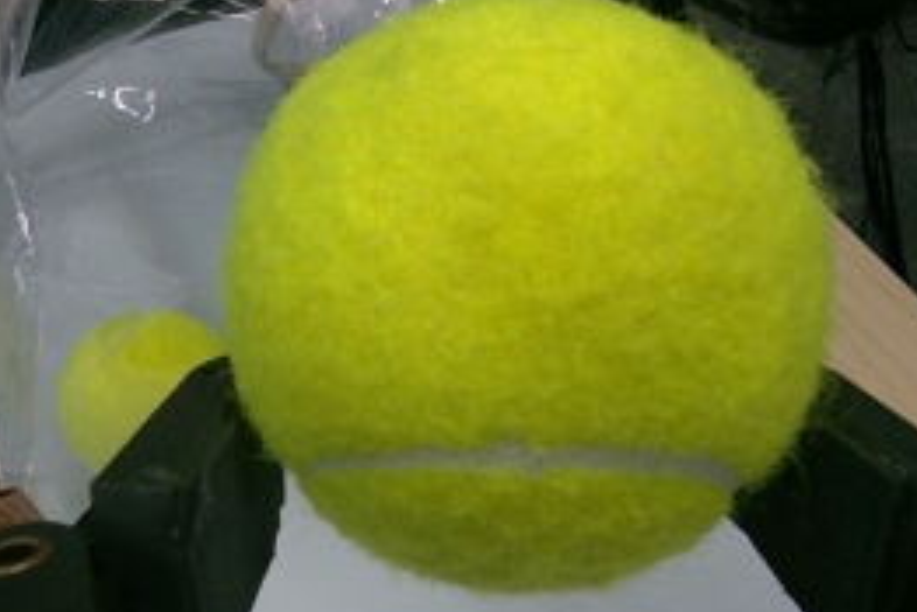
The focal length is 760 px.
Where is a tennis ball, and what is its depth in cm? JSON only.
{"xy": [141, 347], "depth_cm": 26.3}
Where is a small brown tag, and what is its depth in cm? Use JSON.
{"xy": [15, 505], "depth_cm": 24.9}
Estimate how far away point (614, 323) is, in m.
0.059
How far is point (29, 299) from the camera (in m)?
0.346
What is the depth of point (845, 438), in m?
0.078
